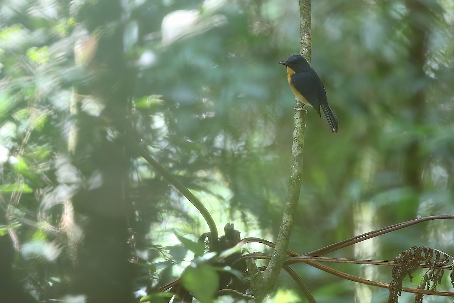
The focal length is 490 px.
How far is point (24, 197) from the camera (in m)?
0.881
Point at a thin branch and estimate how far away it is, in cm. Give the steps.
Pixel: (338, 260)
Edges: (240, 256), (451, 267)
Apparent size = √((451 − 240)² + (267 − 256)²) = 211 px
Actual size ≈ 30.6 cm
Depth = focal length × actual size / apparent size = 490 × 30.6 / 211 = 71.1 cm
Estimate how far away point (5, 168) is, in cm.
88.3
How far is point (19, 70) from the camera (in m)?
0.943
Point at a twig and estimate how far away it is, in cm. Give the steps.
Pixel: (186, 195)
Edges: (138, 147), (217, 243)
Apparent size = √((217 − 138)² + (243 − 147)²) = 124 px
Actual size ≈ 19.0 cm
Depth = focal length × actual size / apparent size = 490 × 19.0 / 124 = 75.1 cm
